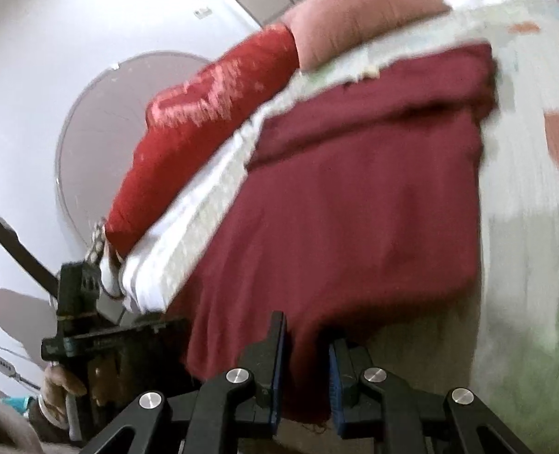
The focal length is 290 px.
Question: Checking: how far is the spot at pixel (226, 266) from my camera right now?
Answer: 0.316 metres from the camera.

Question: What distance separates the spot at pixel (402, 35) from the spot at pixel (524, 277)?
Answer: The distance is about 0.575 metres.

Question: Could you work out the distance between the spot at pixel (211, 29) and the spot at pixel (294, 210)?
Answer: ~2.196 metres

Question: Depth to the spot at pixel (294, 210), please.
Answer: Roughly 0.306 metres.

